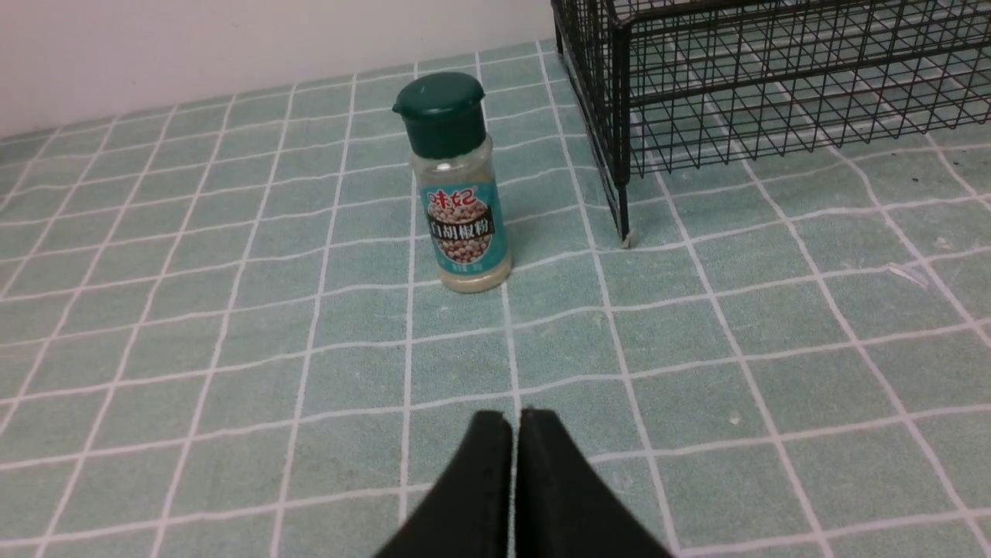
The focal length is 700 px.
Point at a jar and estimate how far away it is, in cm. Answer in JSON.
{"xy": [457, 181], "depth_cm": 30.3}
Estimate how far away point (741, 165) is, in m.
0.400
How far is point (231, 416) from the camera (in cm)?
30.7
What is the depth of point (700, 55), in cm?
50.6
